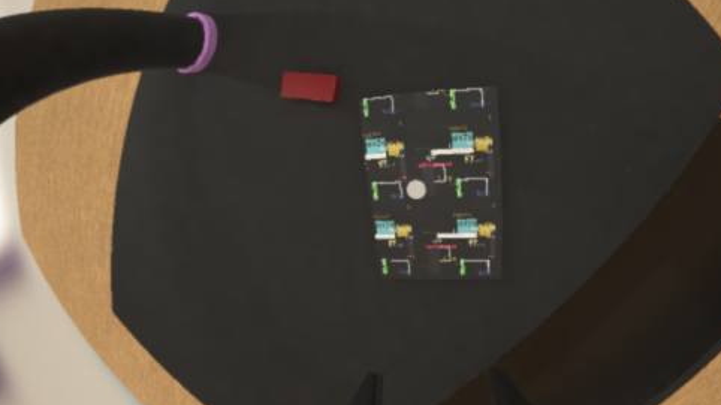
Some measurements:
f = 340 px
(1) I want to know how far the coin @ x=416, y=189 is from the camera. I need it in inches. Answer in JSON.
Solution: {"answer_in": 14.4}
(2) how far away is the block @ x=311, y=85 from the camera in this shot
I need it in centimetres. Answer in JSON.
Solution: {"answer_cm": 37.0}
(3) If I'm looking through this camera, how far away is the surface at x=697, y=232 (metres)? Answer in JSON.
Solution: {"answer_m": 0.281}
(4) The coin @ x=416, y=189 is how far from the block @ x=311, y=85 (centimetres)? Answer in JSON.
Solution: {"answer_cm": 16.8}
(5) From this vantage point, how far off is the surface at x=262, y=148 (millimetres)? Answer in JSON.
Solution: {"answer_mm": 434}
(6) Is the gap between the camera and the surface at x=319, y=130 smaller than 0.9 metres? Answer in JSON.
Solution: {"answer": true}
